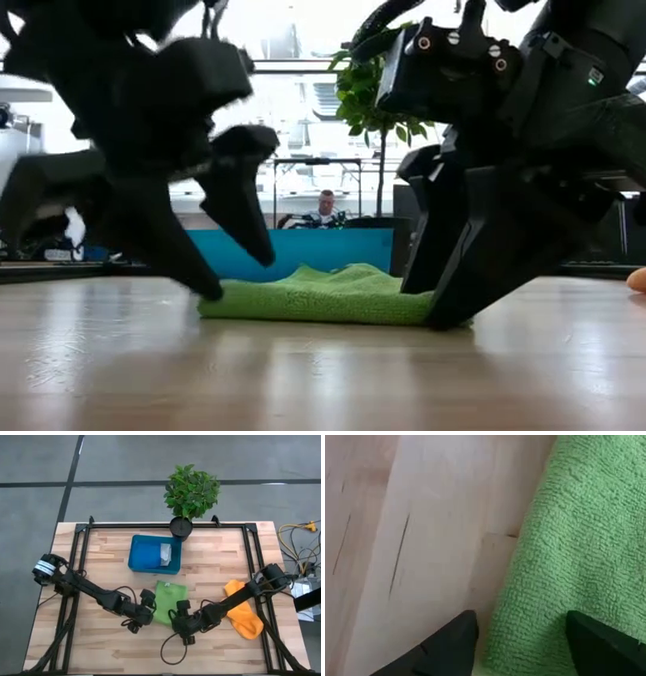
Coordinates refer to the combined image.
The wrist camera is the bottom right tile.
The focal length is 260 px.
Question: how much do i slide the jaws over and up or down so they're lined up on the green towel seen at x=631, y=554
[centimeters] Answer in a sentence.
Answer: Pointing the fingers straight at the green towel seen at x=631, y=554 calls for a shift of 4.6 cm to the right and 2.6 cm up.

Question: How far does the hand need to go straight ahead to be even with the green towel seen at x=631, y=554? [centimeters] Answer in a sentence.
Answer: Measured along the approach axis, the fingertips are short of the green towel seen at x=631, y=554 by 1.5 cm.

